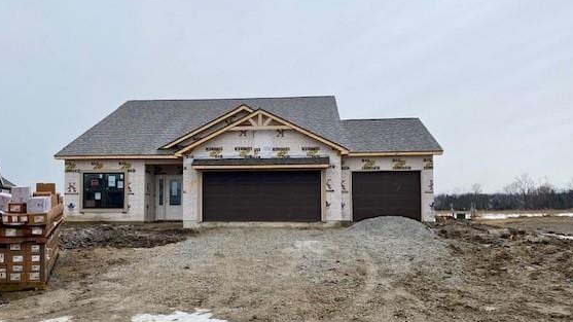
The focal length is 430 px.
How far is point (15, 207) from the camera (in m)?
7.719
